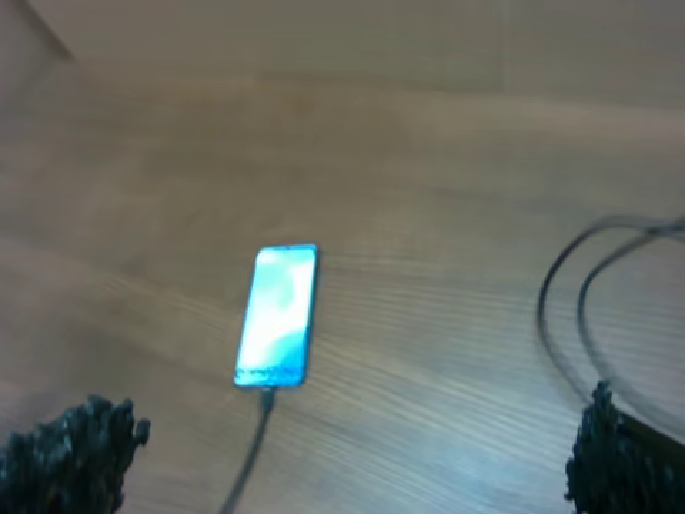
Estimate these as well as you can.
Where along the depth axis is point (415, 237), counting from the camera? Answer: Maybe 20.2 inches.
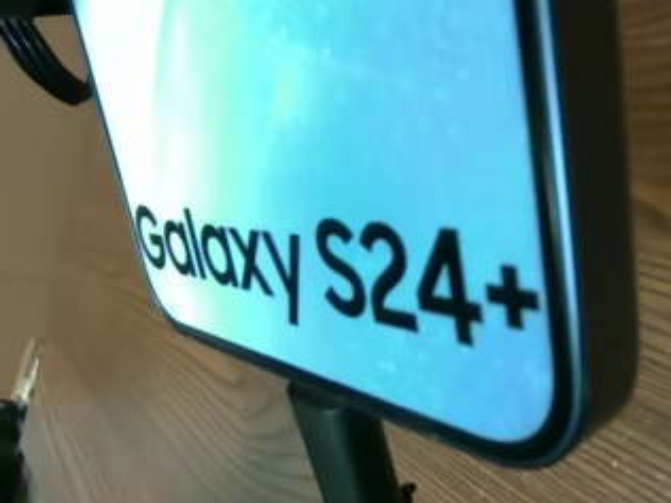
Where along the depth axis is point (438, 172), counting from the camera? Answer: Maybe 1.9 inches.
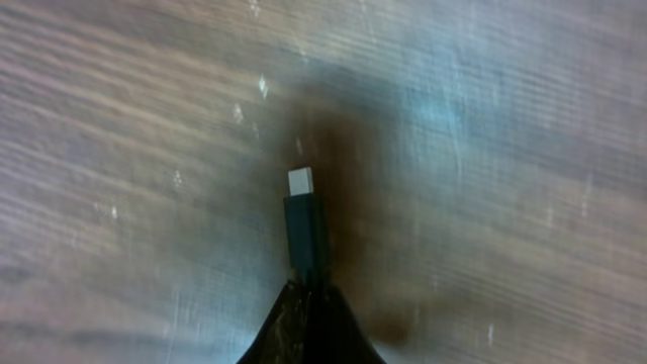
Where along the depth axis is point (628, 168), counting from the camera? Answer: Maybe 3.5 inches.
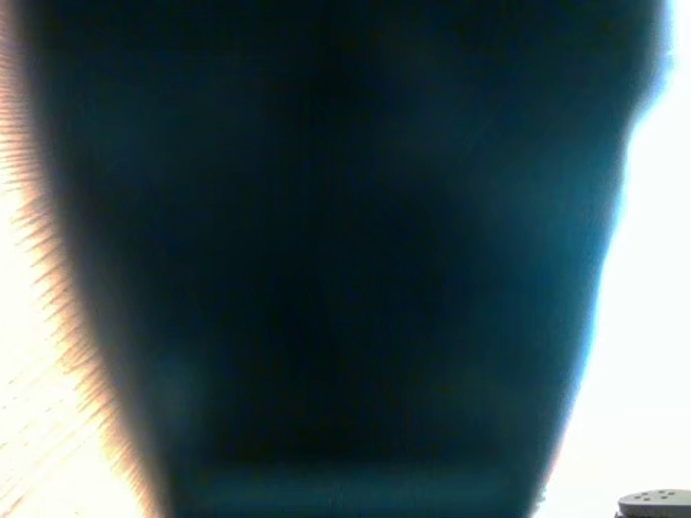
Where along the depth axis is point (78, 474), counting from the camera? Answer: Maybe 11.6 inches.
